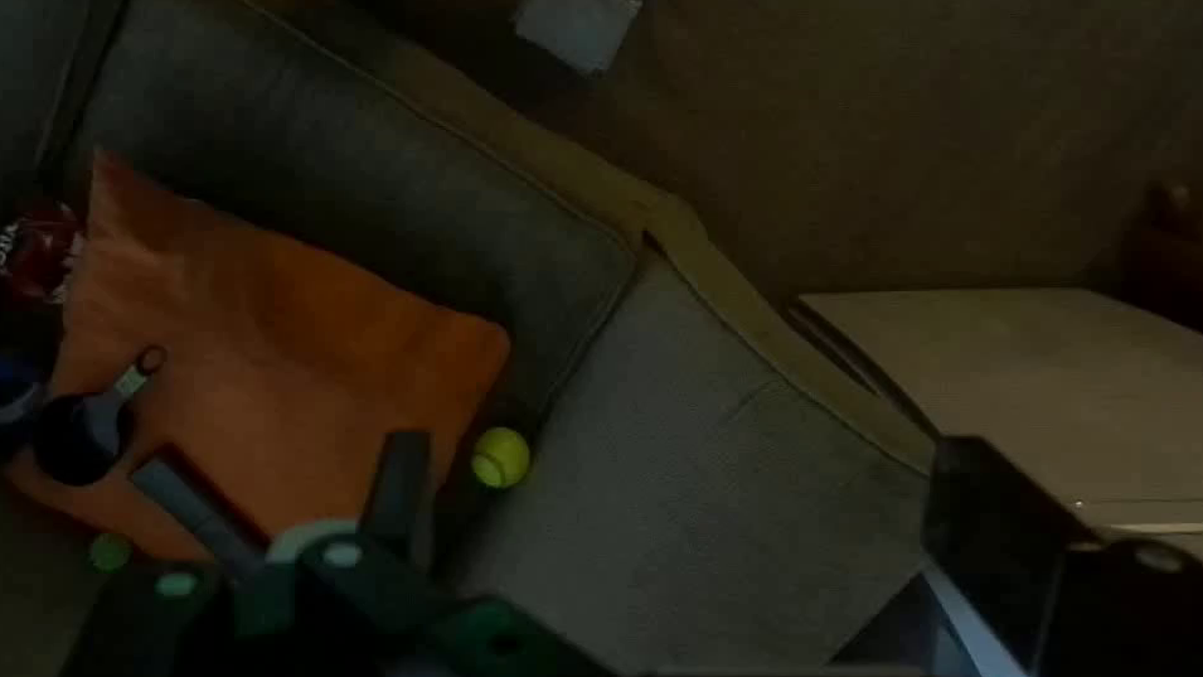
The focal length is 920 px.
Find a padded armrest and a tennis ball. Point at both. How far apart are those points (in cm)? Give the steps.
Padded armrest: pixel (698, 412), depth ≈ 82.1 cm
Tennis ball: pixel (500, 457), depth ≈ 95.7 cm
Difference across the image ≈ 18.4 cm
Depth difference = 95.7 - 82.1 = 13.6 cm
Distance = √(difference across the image² + depth difference²) = √(18.4² + 13.6²) = 22.9 cm
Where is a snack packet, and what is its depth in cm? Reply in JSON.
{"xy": [40, 251], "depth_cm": 88.2}
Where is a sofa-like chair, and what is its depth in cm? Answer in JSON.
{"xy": [370, 148], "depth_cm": 90.7}
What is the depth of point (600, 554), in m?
0.857
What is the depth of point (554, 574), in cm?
88.8
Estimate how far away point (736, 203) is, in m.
1.572
